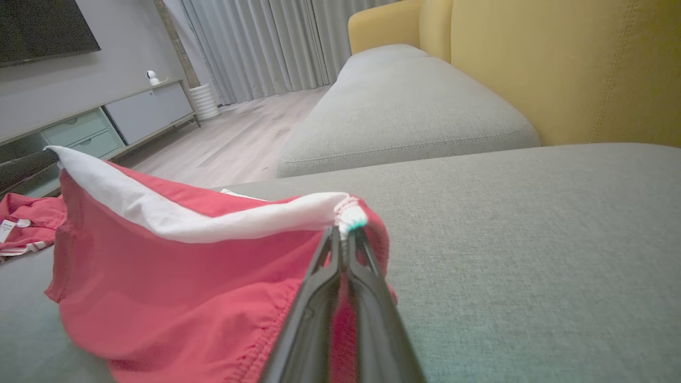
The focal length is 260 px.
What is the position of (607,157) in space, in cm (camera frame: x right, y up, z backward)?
(30.3, 6.3, -28.6)

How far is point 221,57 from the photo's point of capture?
3411mm

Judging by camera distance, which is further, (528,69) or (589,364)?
(528,69)

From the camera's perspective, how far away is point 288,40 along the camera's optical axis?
319.5 centimetres

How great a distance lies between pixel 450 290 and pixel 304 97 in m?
3.236

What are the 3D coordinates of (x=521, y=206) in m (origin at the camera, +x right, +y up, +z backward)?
(0.163, 0.006, -0.233)

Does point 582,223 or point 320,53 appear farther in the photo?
point 320,53

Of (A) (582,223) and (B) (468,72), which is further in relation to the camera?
(B) (468,72)

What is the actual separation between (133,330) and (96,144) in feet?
7.707

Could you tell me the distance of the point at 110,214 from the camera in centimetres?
18.8

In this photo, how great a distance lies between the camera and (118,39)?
2.291m

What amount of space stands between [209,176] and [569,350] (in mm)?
1689

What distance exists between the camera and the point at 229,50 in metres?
3.350

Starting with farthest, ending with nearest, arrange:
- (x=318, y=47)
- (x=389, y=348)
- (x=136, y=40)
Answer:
(x=318, y=47)
(x=136, y=40)
(x=389, y=348)

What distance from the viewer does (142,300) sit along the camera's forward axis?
184mm

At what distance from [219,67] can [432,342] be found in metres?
4.250

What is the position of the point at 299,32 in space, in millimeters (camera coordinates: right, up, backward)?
(-504, 2189, -3125)

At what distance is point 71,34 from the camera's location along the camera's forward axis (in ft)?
6.064

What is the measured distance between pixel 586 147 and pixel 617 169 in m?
0.081

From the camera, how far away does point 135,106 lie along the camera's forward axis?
2.085m

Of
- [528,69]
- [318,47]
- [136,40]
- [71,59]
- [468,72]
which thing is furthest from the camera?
[318,47]

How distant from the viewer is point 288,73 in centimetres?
342.7

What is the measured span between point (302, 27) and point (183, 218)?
3704 millimetres
